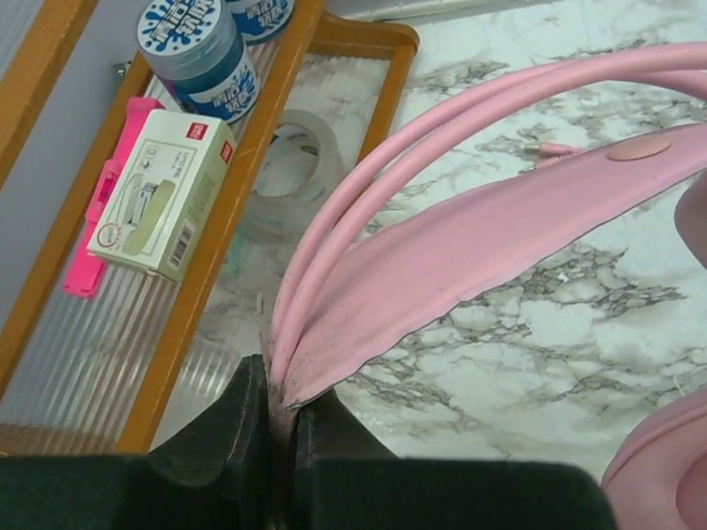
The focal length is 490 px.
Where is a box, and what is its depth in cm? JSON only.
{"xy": [148, 231], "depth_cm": 31.0}
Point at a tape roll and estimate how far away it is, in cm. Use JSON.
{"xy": [301, 169], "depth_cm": 46.5}
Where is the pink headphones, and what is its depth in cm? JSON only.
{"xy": [351, 297], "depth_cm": 11.3}
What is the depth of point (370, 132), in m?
0.487
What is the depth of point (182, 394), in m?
0.476
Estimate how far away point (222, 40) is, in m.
0.310
